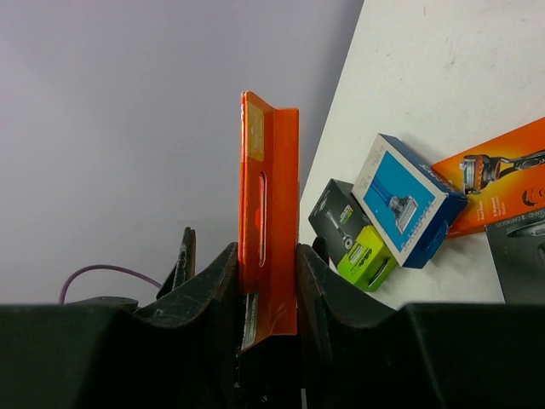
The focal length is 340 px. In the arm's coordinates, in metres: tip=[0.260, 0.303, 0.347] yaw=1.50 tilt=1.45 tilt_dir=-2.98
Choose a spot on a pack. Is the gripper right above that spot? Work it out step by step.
Pack: at (269, 197)
Going straight down, the gripper lands: right of the picture
Gap right in the picture ≈ 0.018 m, after correcting for the viewing angle (in raw pixels, the point is left of the landing spot)
Gap up in the picture ≈ 0.015 m
Picture right, in the arm's axes = (cos(yaw), sin(yaw)) = (cos(1.50), sin(1.50)) = (0.071, 0.997)
Picture up, in the arm's axes = (-sin(yaw), cos(yaw)) = (-0.997, 0.071)
Move = gap right * picture right + gap up * picture up = 0.018 * (0.071, 0.997) + 0.015 * (-0.997, 0.071) = (-0.014, 0.019) m
Goal = tip + move = (0.260, 0.303) + (-0.014, 0.019) = (0.246, 0.322) m
Length of the move = sqrt((-0.014)^2 + 0.019^2) = 0.024 m
Lined up (within 0.02 m)? 0.024 >= 0.02, so no
